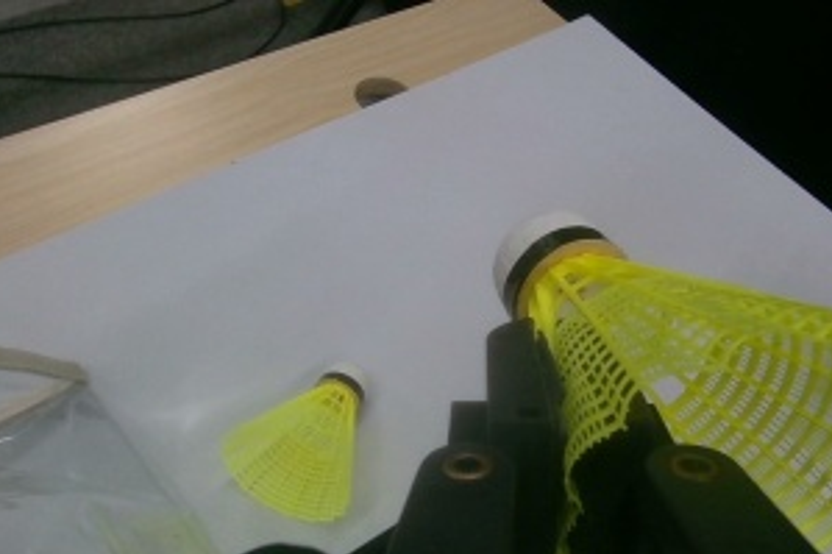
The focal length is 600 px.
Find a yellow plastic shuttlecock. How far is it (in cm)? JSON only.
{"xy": [288, 452], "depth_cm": 30.1}
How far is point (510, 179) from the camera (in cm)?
45.8
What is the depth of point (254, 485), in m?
0.29
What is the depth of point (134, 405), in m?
0.30
